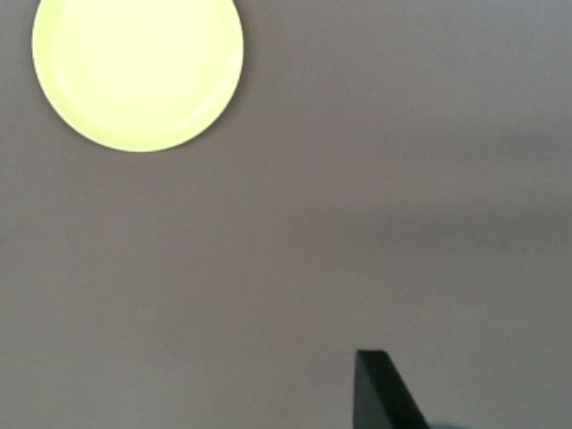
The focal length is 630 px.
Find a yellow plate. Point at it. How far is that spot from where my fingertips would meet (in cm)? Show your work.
Where the fingertips would meet: at (176, 366), depth ≈ 16.4 cm
Yellow plate: at (136, 28), depth ≈ 56.2 cm
Ahead = object depth - fingertip depth = 56.2 - 16.4 = 39.8 cm
Right of the fingertips ≈ -6.2 cm
Down from the fingertips ≈ -15.6 cm
Straight-line distance = sqrt(ahead^2 + right^2 + down^2) = sqrt(39.8^2 + (-6.2)^2 + (-15.6)^2) = 43.2 cm
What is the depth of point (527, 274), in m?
0.614
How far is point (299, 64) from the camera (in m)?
0.572
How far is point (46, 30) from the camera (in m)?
0.554
